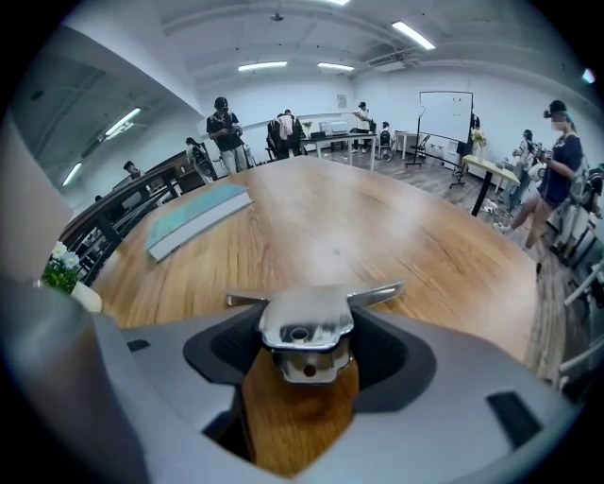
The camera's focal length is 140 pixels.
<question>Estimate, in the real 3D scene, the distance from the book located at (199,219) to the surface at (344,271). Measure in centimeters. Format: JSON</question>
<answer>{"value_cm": 27.9}</answer>
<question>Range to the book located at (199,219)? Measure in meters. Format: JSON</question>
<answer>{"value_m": 0.241}</answer>
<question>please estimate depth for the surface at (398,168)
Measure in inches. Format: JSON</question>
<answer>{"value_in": 103.5}</answer>
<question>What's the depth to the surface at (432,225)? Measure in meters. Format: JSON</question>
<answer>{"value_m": 0.171}</answer>
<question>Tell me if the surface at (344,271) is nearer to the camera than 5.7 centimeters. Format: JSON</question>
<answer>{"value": false}</answer>
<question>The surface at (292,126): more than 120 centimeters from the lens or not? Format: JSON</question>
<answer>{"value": true}</answer>
